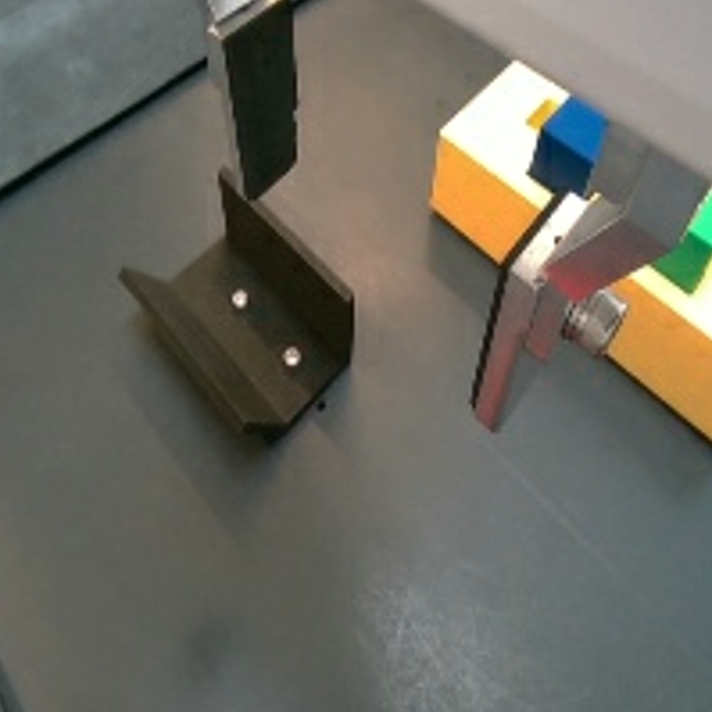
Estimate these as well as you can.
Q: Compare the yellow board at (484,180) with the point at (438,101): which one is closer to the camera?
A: the yellow board at (484,180)
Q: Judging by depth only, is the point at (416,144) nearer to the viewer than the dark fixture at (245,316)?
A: no
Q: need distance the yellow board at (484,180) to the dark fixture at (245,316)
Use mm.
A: 172 mm
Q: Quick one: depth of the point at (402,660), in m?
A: 0.278 m
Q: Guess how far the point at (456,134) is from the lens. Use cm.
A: 38.0 cm
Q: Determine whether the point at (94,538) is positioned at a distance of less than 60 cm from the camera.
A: yes
